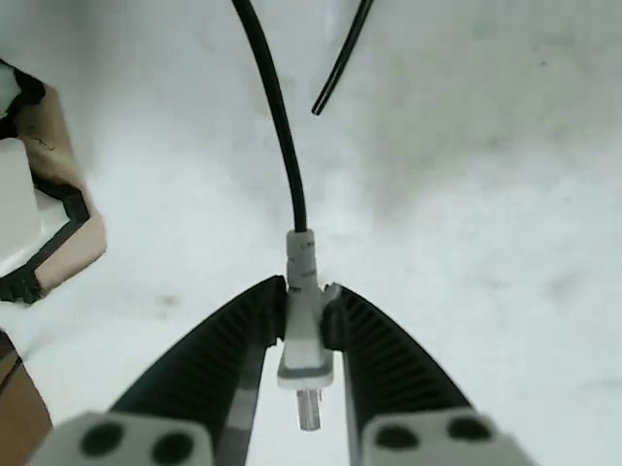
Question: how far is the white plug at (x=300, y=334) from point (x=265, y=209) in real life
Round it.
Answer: around 6 centimeters

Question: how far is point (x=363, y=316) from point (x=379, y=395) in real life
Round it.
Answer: around 3 centimeters

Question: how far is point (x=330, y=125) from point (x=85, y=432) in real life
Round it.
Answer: around 11 centimeters

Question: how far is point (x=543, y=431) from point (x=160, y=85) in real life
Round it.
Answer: around 20 centimeters

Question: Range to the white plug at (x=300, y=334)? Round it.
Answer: around 12 centimeters

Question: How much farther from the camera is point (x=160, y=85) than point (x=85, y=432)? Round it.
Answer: around 8 centimeters

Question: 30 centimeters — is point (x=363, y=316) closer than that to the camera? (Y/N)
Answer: Y

